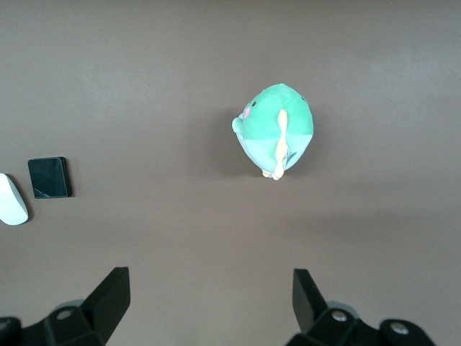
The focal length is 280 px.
> Is the phone's width under 100 millimetres?
Yes.
> Estimate how far the mouse at column 12, row 200 lies from the phone at column 49, row 177 in the physical scene. A rough figure will do. Don't use digits.
One hundred millimetres.
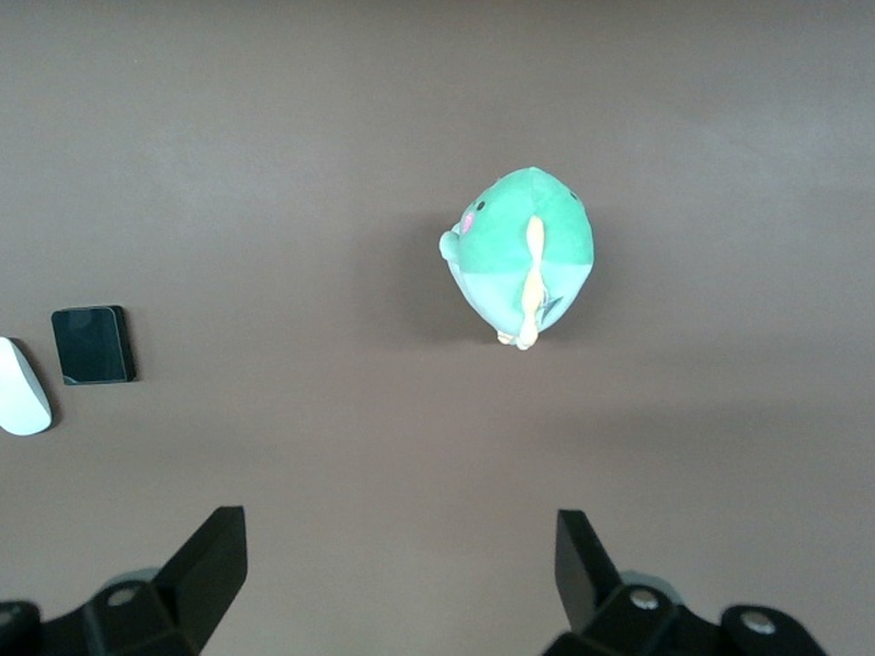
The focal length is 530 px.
> Estimate how far the mouse at column 21, row 390 lies from the phone at column 95, row 343 in the physical scene. A rough figure will do. Don't use digits.
One hundred seven millimetres.
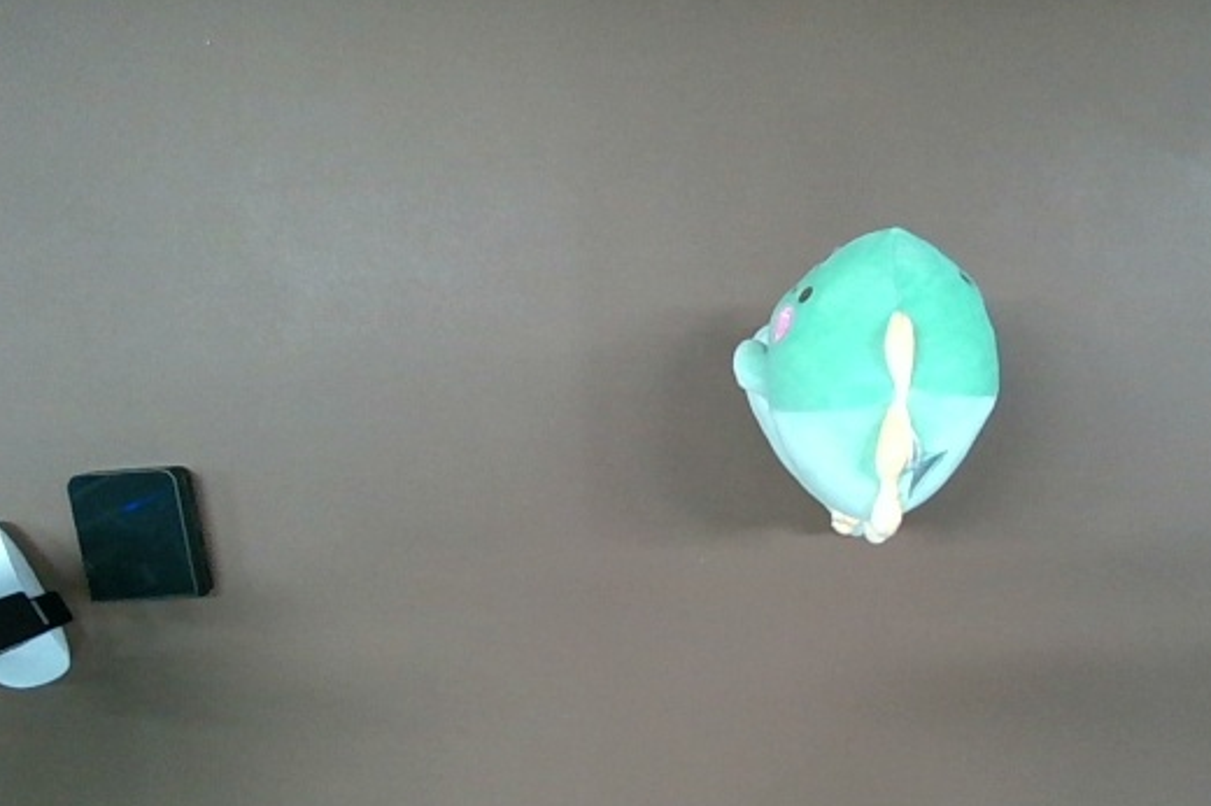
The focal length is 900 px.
> Estimate how far the phone at column 140, row 534 lies from the mouse at column 15, row 634 in the physical scene. A rough figure will do. Don't use digits.
Ninety-seven millimetres.
